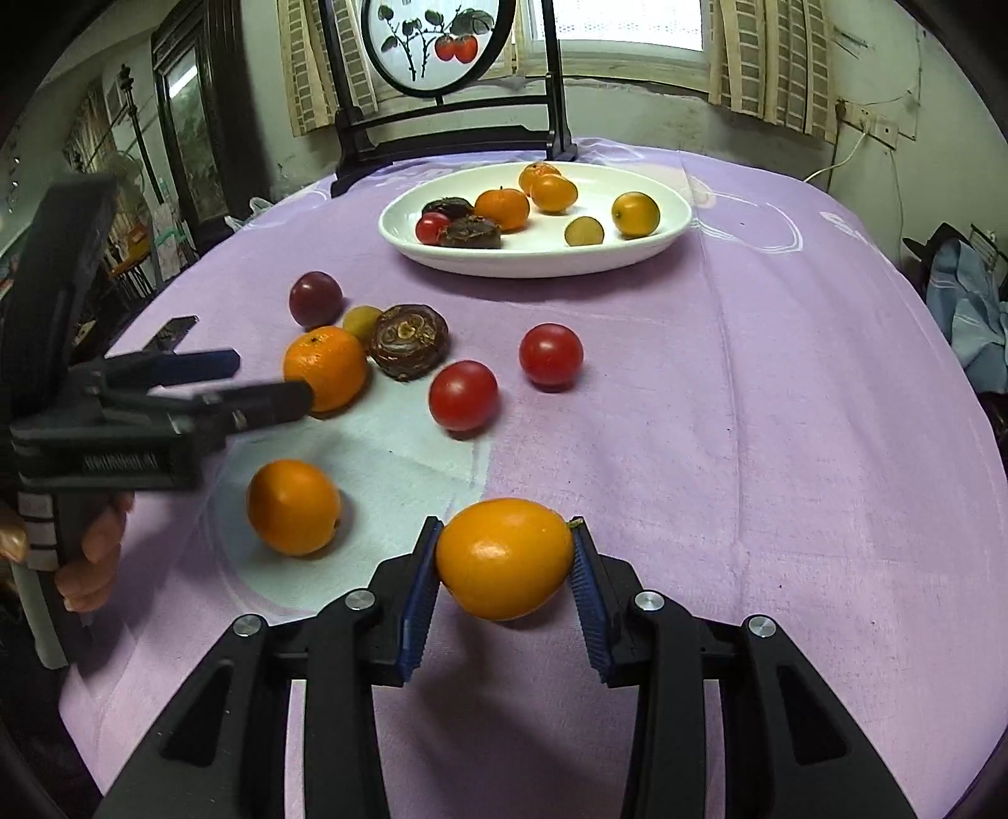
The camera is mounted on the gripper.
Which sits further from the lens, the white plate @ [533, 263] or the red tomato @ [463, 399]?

The white plate is more distant.

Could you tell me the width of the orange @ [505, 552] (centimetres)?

It's about 3.6 cm across.

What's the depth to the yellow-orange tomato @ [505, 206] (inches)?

That's 10.3 in.

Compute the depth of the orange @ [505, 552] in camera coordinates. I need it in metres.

Close to 0.093 m.

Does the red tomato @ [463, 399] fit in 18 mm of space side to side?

Nope.

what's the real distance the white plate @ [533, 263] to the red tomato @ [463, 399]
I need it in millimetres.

About 101 mm.

